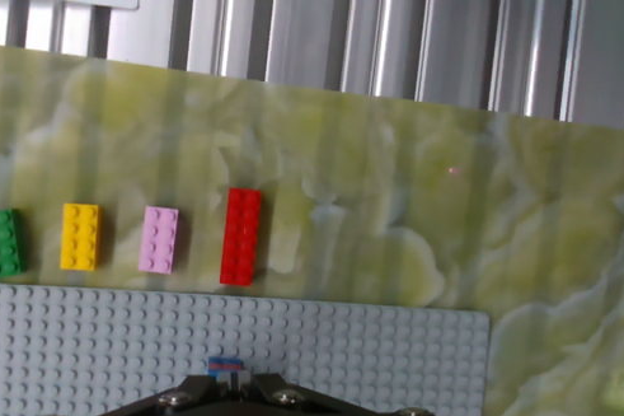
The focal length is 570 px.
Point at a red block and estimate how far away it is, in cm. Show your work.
Location: (244, 197)
Edge pixels: (236, 284), (245, 190)
Apparent size = √((245 - 236)² + (284 - 190)²) = 94 px
True size ≈ 4.6 cm
Depth = focal length · true size / apparent size = 570 · 4.6 / 94 = 27.9 cm
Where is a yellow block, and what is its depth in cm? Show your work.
Location: (80, 218)
Edge pixels: (78, 268), (82, 205)
Apparent size = √((82 - 78)² + (268 - 205)²) = 63 px
True size ≈ 3.0 cm
Depth = focal length · true size / apparent size = 570 · 3.0 / 63 = 27.1 cm
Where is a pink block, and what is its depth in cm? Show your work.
Location: (159, 216)
Edge pixels: (154, 271), (162, 208)
Apparent size = √((162 - 154)² + (271 - 208)²) = 64 px
True size ≈ 3.1 cm
Depth = focal length · true size / apparent size = 570 · 3.1 / 64 = 27.6 cm
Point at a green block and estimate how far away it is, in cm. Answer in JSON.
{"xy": [1, 234], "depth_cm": 27.0}
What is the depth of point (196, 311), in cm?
28.6
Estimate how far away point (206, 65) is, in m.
0.285
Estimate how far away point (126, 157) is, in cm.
28.3
